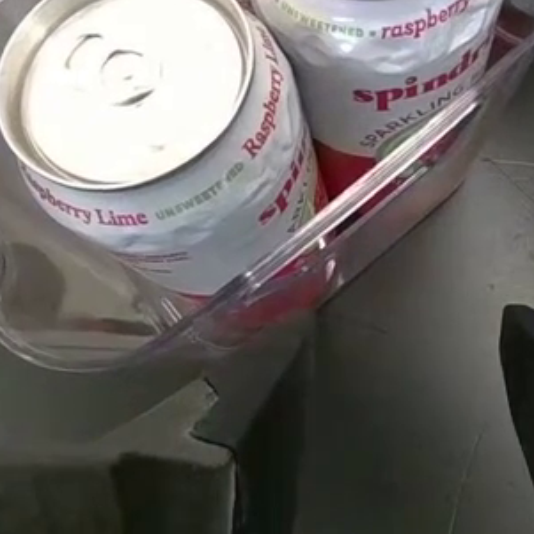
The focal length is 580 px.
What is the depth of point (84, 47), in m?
0.120
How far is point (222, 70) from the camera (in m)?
0.117
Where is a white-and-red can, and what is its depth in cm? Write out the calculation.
Position in the image: (157, 133)
Endpoints: (46, 210), (272, 38)
Span in the image = √((272 − 46)² + (210 − 38)²) = 284 px
True span ≈ 6.0 cm
Distance from the camera = focal length × true span / span in the image = 580 × 6.0 / 284 = 12.3 cm
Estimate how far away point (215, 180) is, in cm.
11.5
